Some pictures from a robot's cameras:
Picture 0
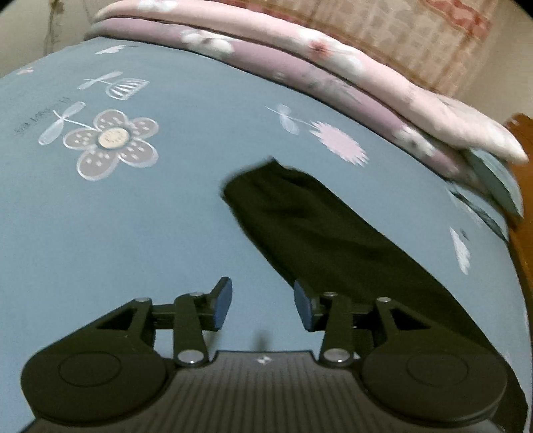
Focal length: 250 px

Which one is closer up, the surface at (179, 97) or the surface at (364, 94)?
surface at (179, 97)
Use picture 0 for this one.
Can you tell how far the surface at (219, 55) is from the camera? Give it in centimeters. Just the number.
65.9
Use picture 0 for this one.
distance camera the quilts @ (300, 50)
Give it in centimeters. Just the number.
62.2
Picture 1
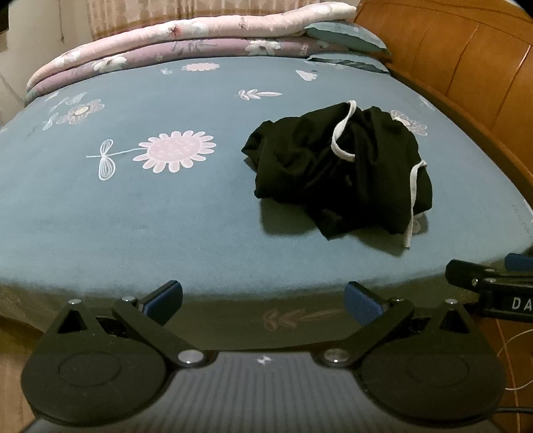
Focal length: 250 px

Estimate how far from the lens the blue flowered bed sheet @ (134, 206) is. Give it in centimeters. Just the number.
30.5
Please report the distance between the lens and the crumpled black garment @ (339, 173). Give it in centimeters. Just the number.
26.1
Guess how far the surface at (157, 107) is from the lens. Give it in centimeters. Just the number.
51.9
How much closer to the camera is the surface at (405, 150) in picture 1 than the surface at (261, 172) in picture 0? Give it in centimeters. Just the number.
7.3
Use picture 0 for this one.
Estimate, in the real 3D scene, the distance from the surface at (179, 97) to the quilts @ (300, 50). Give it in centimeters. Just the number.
43.5
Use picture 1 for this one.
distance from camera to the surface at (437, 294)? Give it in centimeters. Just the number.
25.8
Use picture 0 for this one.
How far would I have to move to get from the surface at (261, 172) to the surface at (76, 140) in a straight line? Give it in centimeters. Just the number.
30.2
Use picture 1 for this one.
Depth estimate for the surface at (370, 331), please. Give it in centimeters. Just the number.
7.1
